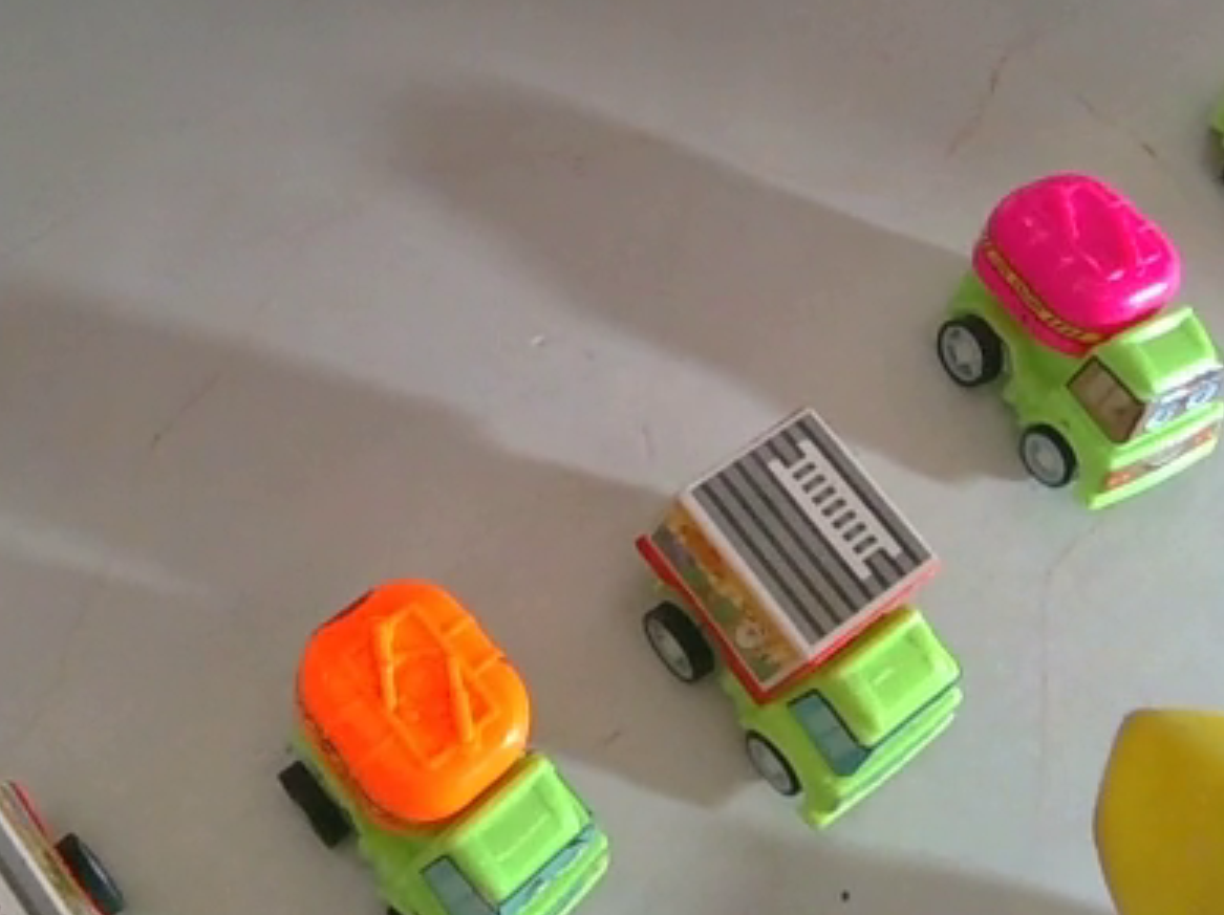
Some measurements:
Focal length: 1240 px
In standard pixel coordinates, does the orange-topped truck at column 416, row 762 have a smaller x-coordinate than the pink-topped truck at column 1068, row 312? Yes.
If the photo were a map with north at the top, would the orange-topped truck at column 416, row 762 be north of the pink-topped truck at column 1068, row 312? No.
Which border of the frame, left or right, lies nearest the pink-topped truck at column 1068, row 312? Right.
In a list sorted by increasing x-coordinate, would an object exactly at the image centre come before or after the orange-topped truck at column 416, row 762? After.
